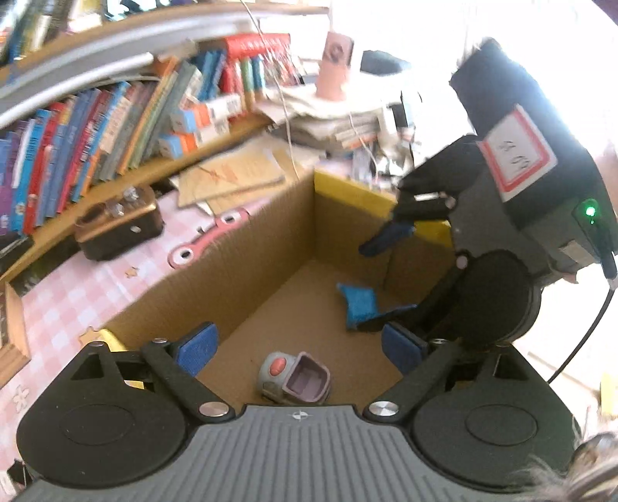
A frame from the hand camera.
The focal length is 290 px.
Of the pair the cardboard box seen at (240, 255) and the surface at (449, 168), the one farther out is the cardboard box seen at (240, 255).
The range from the camera to the surface at (365, 23) is 107 cm.
The surface at (102, 255) has a depth from the camera of 35 cm.
The cardboard box seen at (240, 255) and the surface at (333, 157) are 39 cm apart.
Looking through the camera, the surface at (282, 115) is about 52 cm away.
A string stretched from the surface at (144, 90) to the surface at (353, 191) would measure 45 cm.
A string stretched from the surface at (282, 115) to the surface at (449, 168) would measure 44 cm.
